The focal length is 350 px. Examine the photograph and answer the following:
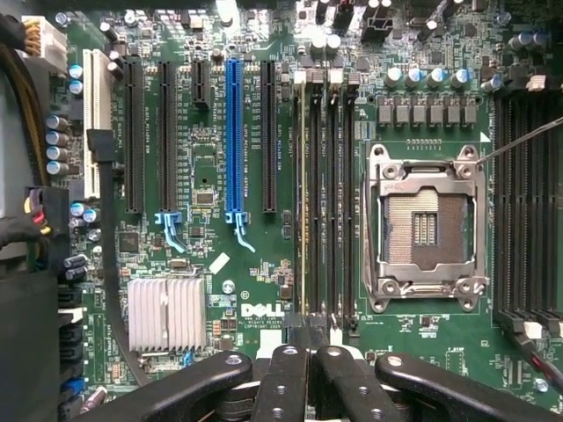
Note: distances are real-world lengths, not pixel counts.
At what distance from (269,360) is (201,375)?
0.025 m

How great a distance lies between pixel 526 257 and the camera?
0.701ft

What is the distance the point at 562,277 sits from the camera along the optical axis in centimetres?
21.3

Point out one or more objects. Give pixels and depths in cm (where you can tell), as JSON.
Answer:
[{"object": "ram", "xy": [304, 202]}, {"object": "motherboard", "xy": [219, 290], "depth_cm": 21.4}]

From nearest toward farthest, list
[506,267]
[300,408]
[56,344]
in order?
[300,408], [56,344], [506,267]

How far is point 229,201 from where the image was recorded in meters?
0.203

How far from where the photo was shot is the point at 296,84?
194mm

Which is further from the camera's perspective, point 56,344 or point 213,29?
point 213,29

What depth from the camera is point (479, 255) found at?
21.2 centimetres

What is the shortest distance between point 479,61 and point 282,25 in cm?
12.4

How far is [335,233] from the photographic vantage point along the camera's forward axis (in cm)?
21.1

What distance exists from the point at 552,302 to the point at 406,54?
178mm

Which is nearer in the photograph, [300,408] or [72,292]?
[300,408]

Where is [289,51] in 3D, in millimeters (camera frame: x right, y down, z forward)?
(6, -101, 212)

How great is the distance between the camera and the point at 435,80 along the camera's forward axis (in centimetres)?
20.4

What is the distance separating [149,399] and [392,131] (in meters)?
0.191

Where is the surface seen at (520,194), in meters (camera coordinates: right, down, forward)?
(0.147, -0.013, 0.211)

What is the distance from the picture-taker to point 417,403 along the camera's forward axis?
9.5 cm
